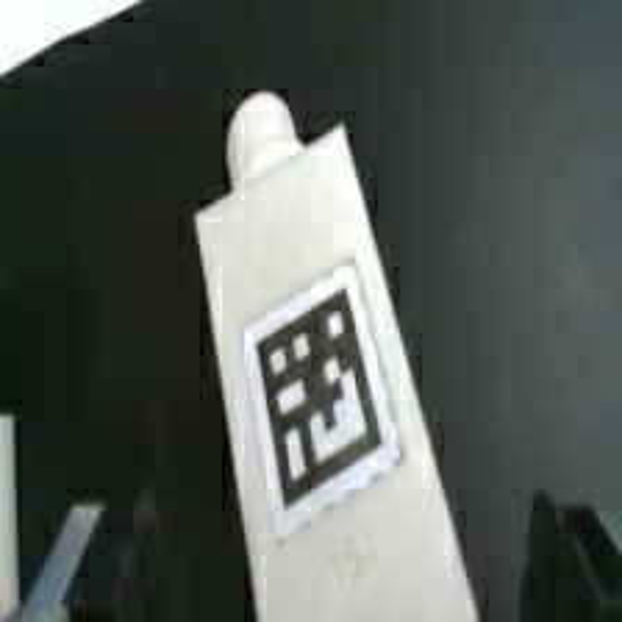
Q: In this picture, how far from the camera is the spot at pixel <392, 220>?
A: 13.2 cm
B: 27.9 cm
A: A: 13.2 cm
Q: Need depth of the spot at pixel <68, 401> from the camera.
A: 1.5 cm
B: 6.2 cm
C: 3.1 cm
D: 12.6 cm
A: D: 12.6 cm
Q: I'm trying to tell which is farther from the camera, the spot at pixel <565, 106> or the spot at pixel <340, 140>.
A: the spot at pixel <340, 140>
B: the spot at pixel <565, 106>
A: B: the spot at pixel <565, 106>
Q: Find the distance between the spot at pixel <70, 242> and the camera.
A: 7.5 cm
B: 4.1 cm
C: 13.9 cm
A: C: 13.9 cm
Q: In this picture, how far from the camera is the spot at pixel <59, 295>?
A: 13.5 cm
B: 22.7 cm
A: A: 13.5 cm
